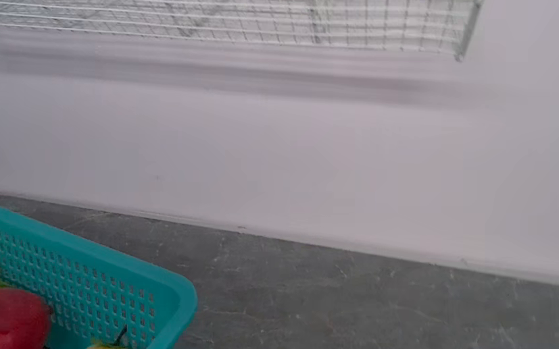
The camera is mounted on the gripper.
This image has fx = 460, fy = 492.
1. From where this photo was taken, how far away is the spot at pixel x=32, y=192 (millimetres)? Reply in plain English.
709 mm.
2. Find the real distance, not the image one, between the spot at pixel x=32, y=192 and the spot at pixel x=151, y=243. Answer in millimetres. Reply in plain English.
My estimate is 256 mm.
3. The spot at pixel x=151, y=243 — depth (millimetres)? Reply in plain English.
The depth is 579 mm.
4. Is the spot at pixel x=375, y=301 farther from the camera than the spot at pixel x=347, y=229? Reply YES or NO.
NO
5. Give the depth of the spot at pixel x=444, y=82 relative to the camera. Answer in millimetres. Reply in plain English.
It's about 467 mm away.
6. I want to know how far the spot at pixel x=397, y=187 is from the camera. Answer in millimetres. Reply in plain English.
About 534 mm.
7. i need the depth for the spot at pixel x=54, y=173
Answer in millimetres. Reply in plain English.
Looks like 677 mm.
